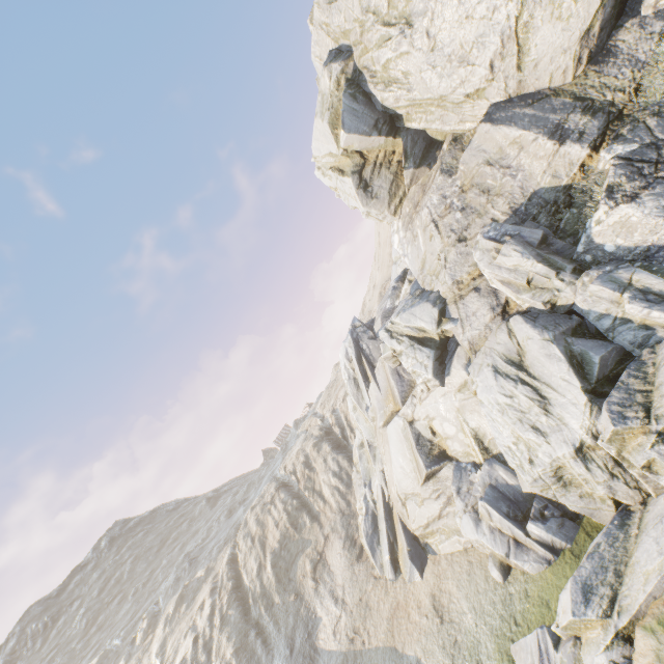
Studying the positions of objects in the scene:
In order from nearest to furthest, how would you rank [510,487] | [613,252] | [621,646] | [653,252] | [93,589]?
[621,646] < [653,252] < [613,252] < [510,487] < [93,589]

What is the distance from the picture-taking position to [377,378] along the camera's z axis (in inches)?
925

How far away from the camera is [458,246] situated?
16.2m

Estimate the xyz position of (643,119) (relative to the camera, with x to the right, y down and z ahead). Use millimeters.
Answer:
(9684, -6590, 10312)

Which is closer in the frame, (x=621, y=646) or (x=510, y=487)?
(x=621, y=646)

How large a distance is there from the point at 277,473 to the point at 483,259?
4616cm

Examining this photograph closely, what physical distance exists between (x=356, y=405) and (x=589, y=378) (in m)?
18.6

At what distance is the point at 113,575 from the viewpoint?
76312 mm

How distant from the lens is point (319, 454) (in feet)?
117

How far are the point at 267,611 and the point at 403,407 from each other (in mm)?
20373

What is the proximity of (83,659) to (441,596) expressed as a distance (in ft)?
229

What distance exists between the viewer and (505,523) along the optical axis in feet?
40.7

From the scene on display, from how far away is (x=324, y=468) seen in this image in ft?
108

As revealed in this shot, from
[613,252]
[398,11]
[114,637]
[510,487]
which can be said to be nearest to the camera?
[613,252]

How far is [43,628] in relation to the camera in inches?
2864

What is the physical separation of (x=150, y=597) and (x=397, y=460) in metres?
60.7

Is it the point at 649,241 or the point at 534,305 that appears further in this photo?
the point at 534,305

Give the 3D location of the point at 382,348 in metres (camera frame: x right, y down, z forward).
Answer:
(3.49, 1.11, 23.00)

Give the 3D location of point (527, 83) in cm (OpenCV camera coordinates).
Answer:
(781, -993, 1327)

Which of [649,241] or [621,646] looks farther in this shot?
[649,241]

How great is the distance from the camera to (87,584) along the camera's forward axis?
262 ft

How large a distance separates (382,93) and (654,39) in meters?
10.8

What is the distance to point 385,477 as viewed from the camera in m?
22.4
